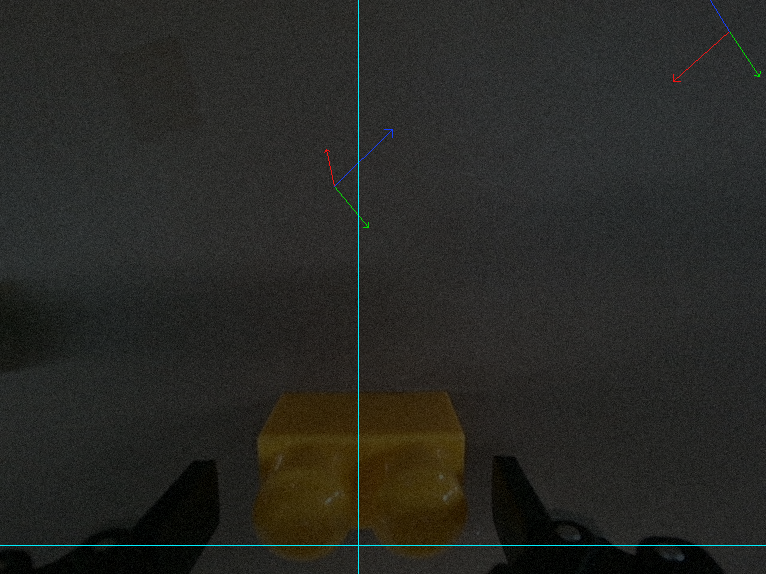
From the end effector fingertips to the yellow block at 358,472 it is 1.1 inches.
